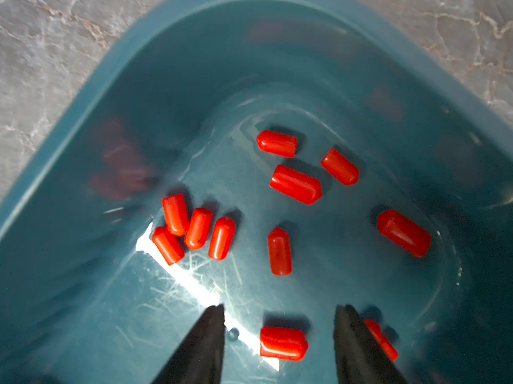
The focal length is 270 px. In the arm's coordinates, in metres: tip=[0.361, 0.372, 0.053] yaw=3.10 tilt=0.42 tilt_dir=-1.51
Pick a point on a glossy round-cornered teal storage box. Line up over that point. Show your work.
Glossy round-cornered teal storage box: pixel (12, 338)
Where the gripper would land: (280, 280)
Gap right in the picture ~ -0.109 m
Gap up in the picture ~ -0.014 m
Picture right, in the arm's axes = (cos(yaw), sin(yaw)) = (cos(3.10), sin(3.10)) = (-0.999, 0.042)
Picture up, in the arm's axes = (-sin(yaw), cos(yaw)) = (-0.042, -0.999)
Move = gap right * picture right + gap up * picture up = -0.109 * (-0.999, 0.042) + (-0.014) * (-0.042, -0.999) = (0.109, 0.009) m
New position = tip + move = (0.361, 0.372) + (0.109, 0.009) = (0.470, 0.381) m
Distance to move = sqrt(0.109**2 + 0.009**2) = 0.109 m
Lined up before moving (within 0.02 m)? 0.109 >= 0.02, so no
